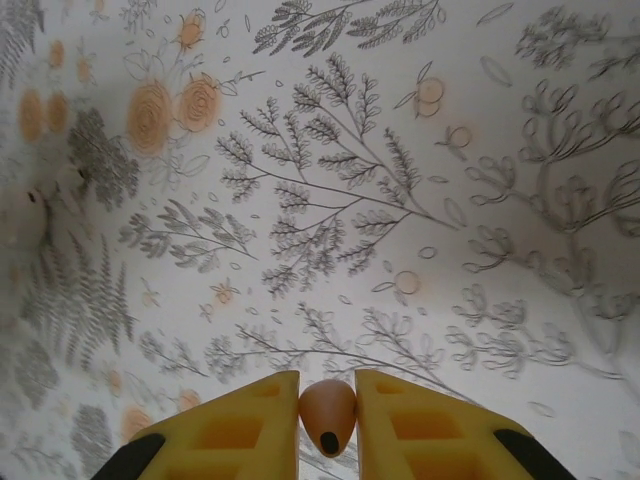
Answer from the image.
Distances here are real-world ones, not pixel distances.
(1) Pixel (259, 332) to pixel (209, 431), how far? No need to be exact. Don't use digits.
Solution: Twelve centimetres
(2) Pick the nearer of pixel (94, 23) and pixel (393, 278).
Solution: Pixel (393, 278)
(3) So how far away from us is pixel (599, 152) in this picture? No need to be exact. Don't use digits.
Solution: Eleven centimetres
